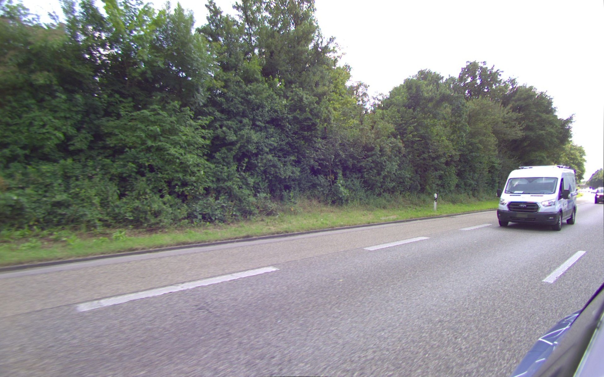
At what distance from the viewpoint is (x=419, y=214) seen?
15899 millimetres

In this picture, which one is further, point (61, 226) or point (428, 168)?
point (428, 168)

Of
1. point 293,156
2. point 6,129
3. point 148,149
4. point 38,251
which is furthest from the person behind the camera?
point 293,156

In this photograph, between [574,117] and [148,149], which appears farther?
[574,117]

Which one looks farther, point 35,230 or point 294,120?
point 294,120

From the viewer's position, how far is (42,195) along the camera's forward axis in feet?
28.1

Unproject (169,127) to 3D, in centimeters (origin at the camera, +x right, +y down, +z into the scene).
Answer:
(-452, -195, 1099)

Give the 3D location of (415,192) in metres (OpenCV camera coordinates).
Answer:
(8.56, 0.55, 22.71)

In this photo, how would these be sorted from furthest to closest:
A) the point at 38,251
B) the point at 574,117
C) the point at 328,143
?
the point at 574,117 > the point at 328,143 > the point at 38,251

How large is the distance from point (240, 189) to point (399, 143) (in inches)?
452

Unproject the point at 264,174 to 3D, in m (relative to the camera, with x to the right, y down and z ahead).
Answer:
(-1.53, -0.47, 14.06)

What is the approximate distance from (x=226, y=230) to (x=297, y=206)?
15.2ft

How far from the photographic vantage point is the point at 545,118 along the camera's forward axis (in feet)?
133

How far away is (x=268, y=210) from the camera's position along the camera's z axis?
1267 cm

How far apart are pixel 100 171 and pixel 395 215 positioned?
12715 mm

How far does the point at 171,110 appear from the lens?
462 inches

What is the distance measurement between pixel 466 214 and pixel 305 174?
33.1ft

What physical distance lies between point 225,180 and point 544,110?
1761 inches

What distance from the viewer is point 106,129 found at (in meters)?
9.97

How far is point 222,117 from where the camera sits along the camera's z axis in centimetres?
1299

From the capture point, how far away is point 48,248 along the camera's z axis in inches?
254

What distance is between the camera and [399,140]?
63.8ft

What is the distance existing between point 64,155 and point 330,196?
1073 centimetres
